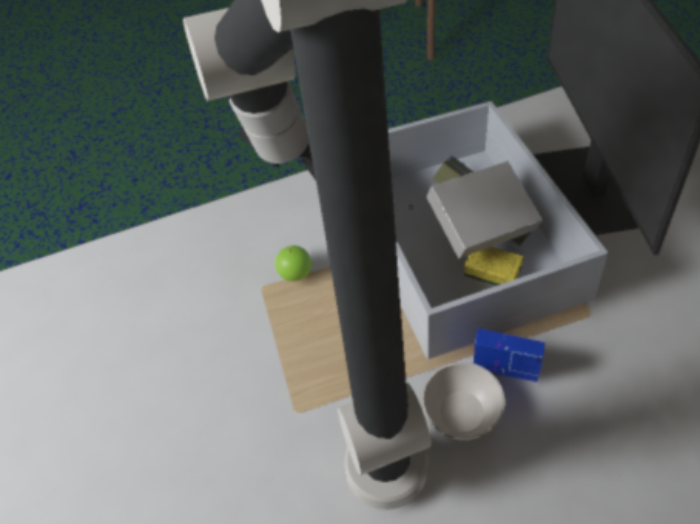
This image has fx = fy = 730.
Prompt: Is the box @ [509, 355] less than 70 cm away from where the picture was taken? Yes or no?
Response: No.

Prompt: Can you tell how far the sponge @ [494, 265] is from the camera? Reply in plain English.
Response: Roughly 120.5 cm.

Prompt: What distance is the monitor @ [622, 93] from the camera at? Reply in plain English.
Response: 108.9 cm, roughly.

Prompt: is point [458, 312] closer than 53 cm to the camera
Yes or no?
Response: No.

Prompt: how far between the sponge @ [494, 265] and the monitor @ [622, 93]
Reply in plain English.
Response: About 34.5 cm.

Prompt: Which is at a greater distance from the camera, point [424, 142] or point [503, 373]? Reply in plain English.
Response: That's point [424, 142].

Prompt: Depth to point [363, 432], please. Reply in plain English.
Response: Estimated at 89.9 cm.

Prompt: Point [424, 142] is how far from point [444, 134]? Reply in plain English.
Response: About 4.1 cm apart.

